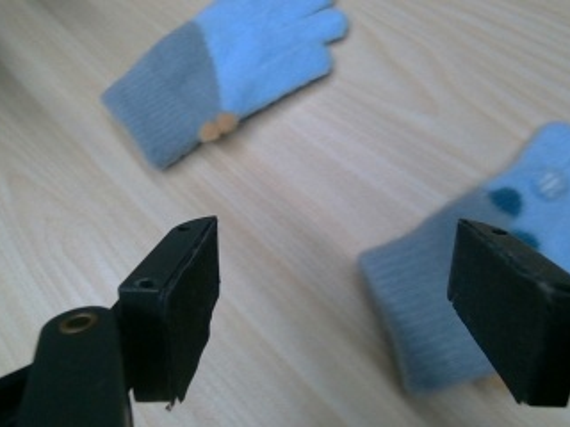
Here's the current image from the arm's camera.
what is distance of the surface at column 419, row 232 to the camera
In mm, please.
Approximately 155 mm
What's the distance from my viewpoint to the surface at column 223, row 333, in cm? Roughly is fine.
Approximately 16 cm
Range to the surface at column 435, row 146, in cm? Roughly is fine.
Approximately 18 cm
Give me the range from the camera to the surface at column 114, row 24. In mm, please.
Approximately 237 mm
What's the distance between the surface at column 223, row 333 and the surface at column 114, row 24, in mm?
Approximately 197 mm
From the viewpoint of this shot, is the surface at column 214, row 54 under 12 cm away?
Nope
